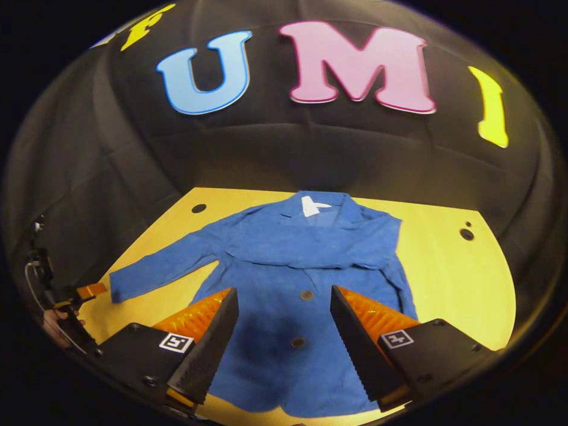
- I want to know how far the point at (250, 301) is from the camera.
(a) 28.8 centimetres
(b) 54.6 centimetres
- a
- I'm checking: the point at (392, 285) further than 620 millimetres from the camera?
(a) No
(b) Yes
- a
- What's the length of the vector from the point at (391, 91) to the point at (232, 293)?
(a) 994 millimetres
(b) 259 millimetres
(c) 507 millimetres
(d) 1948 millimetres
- c
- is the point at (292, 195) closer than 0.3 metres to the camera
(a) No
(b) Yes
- a
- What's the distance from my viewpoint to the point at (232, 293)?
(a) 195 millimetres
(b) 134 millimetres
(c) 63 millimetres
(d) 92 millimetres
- b
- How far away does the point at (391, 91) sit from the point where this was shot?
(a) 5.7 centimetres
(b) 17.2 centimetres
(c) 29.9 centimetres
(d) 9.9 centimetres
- c
